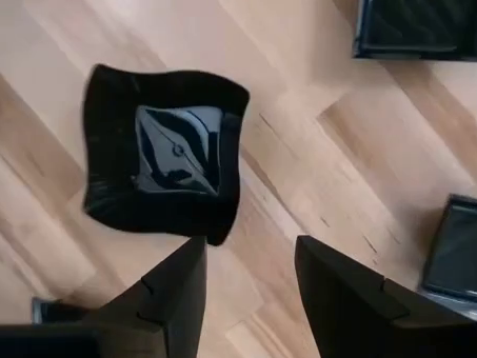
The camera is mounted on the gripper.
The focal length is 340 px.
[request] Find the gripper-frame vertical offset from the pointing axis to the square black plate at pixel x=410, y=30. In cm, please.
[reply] 7.1 centimeters up
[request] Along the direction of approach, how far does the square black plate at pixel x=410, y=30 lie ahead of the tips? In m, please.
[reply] 0.086 meters
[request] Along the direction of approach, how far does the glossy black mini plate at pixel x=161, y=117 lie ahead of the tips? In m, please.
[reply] 0.114 meters
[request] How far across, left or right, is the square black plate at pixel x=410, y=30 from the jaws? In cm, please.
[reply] 8.0 centimeters right
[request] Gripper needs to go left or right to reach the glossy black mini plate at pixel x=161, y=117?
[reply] Left
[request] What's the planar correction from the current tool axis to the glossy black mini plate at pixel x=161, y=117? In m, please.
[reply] 0.048 meters left; 0.024 meters up
